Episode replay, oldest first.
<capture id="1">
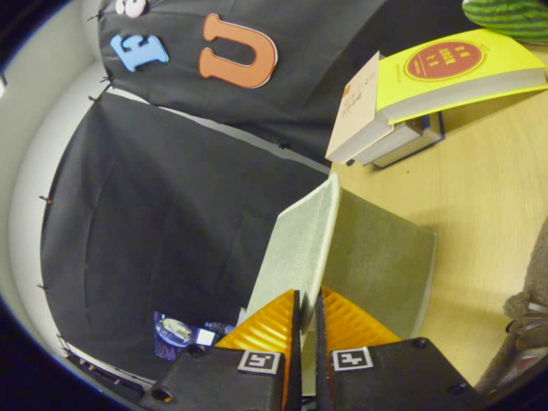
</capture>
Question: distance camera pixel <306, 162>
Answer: about 41.2 inches

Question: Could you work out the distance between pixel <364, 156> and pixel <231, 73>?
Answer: about 25.6 inches

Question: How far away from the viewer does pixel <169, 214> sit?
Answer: about 41.7 inches

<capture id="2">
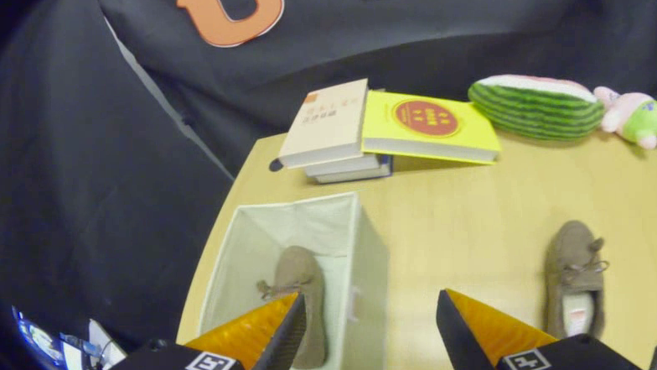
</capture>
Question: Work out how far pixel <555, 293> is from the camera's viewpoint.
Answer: about 9.0 inches

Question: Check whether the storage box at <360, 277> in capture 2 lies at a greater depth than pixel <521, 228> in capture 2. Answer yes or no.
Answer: no

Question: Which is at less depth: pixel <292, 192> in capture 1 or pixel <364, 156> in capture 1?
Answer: pixel <364, 156> in capture 1

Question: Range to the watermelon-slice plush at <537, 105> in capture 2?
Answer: about 15.0 inches

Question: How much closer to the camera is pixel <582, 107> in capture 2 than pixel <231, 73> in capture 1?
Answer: 15.1 inches

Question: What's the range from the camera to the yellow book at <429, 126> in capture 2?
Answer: about 19.5 inches

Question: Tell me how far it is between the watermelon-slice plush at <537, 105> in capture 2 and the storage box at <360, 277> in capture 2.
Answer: about 18.2 inches

